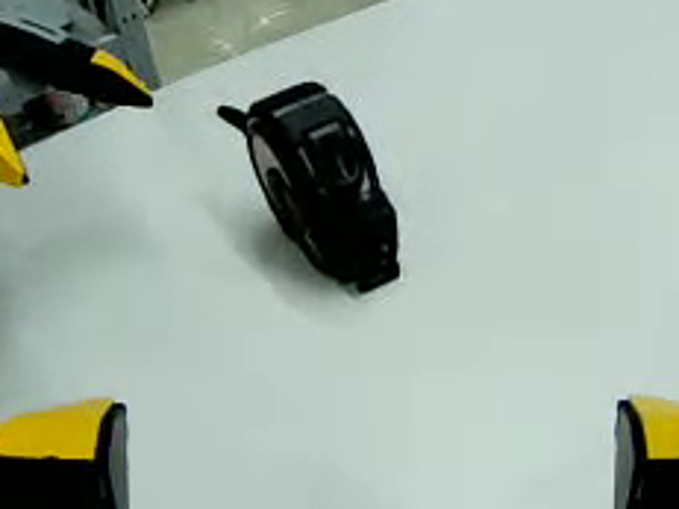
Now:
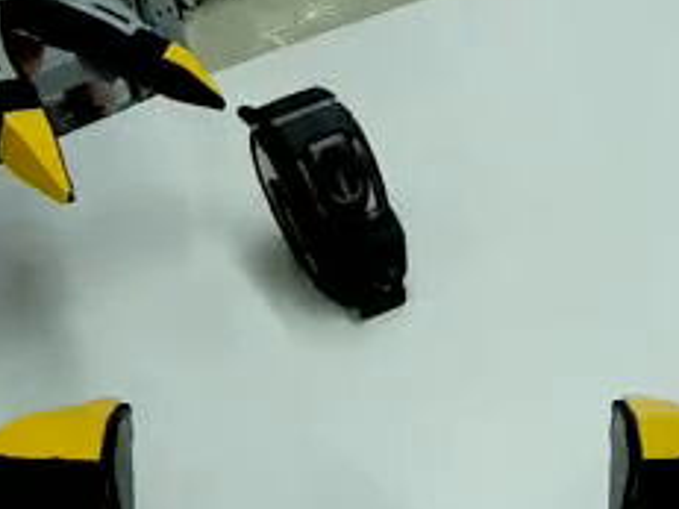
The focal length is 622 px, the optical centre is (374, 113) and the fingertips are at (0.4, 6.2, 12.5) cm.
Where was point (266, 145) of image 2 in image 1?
[265, 136]
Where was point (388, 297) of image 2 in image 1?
[384, 271]
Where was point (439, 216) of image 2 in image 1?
[420, 206]
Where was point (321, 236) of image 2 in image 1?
[321, 218]
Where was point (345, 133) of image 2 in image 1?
[340, 122]
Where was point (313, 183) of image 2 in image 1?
[313, 168]
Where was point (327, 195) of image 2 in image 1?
[328, 178]
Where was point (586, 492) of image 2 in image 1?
[583, 486]
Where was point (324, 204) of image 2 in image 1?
[326, 186]
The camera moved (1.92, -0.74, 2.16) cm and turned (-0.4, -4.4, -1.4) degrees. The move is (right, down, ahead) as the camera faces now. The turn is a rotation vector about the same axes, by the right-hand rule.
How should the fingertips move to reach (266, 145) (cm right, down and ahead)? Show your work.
In image 1: (265, 136)
Lens distortion: small
With the camera's turn undone = (265, 136) rotated by (0.4, 4.4, 1.4) degrees = (313, 129)
Disparity in x = 313 - 266 = 47 px
Pixels from centre = 313 - 374 = -61 px
Depth = (focal length × move right - pixels from centre × move ahead) / disparity = (622 × 1.92 - (-61) × 2.16) / 47 = (1194.24 - (-131.76)) / 47 = 1326 / 47 = 28.2 cm
Right of the camera = (x - centre x) × depth / focal length = (266 - 374) × 28.2 / 622 = -4.9 cm
Down from the camera = (y - centre y) × depth / focal length = (145 - 113) × 28.2 / 622 = 1.5 cm
From the fingertips = (right, down, depth) - fingertips = (-4.9, 1.5, 28.2) - (0.4, 6.2, 12.5) = (-5.3, -4.7, 15.7) cm
Between the fingers? no
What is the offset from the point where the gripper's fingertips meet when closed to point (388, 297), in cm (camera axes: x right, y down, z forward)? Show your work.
In image 1: (384, 271)
Lens distortion: small
With the camera's turn undone = (384, 271) rotated by (0.4, 4.4, 1.4) degrees = (428, 268)
Disparity in x = 428 - 388 = 40 px
Pixels from centre = 428 - 374 = 54 px
Depth = (focal length × move right - pixels from centre × move ahead) / disparity = (622 × 1.92 - 54 × 2.16) / 40 = (1194.24 - 116.64) / 40 = 1077.6 / 40 = 26.9 cm
Right of the camera ≈ 0.6 cm
Down from the camera ≈ 8.1 cm
From the fingertips = (right, down, depth) - fingertips = (0.6, 8.1, 26.9) - (0.4, 6.2, 12.5) = (0.2, 1.9, 14.4) cm
Between the fingers? no
